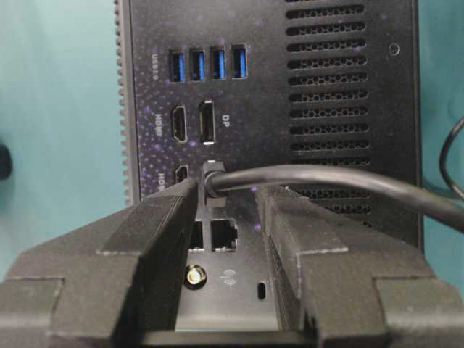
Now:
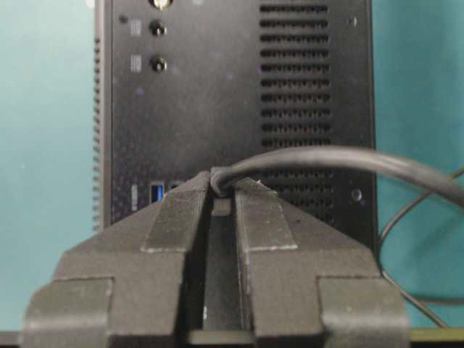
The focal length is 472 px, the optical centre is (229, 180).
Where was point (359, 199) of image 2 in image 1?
[397, 53]
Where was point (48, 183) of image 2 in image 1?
[111, 100]
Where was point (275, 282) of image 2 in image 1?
moved
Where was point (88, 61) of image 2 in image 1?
out of view
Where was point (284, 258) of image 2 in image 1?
moved
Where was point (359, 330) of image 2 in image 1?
on the gripper
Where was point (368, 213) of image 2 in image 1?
[408, 69]
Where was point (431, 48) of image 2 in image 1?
out of view
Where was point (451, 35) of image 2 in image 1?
out of view
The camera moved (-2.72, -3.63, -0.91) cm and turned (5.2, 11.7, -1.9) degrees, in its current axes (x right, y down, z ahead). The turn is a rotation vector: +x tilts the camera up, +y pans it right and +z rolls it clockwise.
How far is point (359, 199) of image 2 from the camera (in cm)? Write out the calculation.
Same point in image 1: (397, 53)
Lens distortion: small
Without the rotation = (397, 53) rotated by (-5.2, -11.7, 1.9) degrees = (295, 107)
Disparity in y = 107 - 199 = -92 px
Pixels from centre = 107 - 180 = -73 px
Depth = (focal length · move down - pixels from centre · move ahead) / disparity = (472 · (-3.63) - (-73) · (-0.91)) / (-92) = (-1713.36 - 66.43) / (-92) = -1779.79 / (-92) = 19.3 cm
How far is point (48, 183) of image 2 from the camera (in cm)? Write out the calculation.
Same point in image 1: (111, 100)
Lens distortion: small
Without the rotation = (111, 100) rotated by (-5.2, -11.7, 1.9) degrees = (6, 134)
Disparity in y = 134 - 183 = -49 px
Pixels from centre = 134 - 180 = -46 px
Depth = (focal length · move down - pixels from centre · move ahead) / disparity = (472 · (-3.63) - (-46) · (-0.91)) / (-49) = (-1713.36 - 41.86) / (-49) = -1755.22 / (-49) = 35.8 cm
